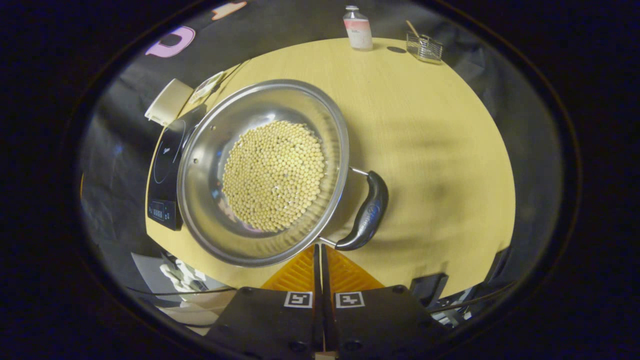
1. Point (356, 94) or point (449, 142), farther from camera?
point (356, 94)
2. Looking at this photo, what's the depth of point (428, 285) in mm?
140
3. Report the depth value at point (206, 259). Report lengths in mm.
247
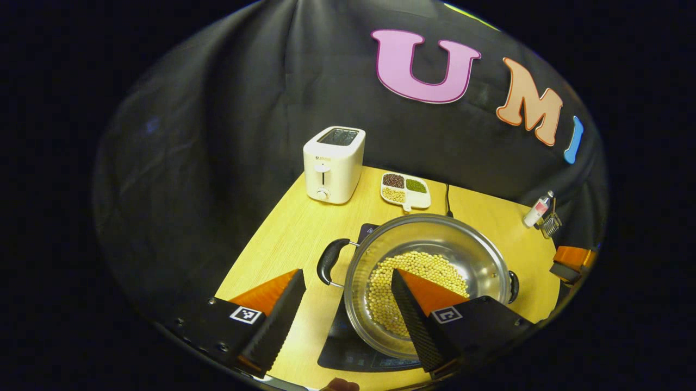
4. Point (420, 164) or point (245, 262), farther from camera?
point (420, 164)
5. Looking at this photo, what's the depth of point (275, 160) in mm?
543
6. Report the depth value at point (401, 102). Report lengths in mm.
411
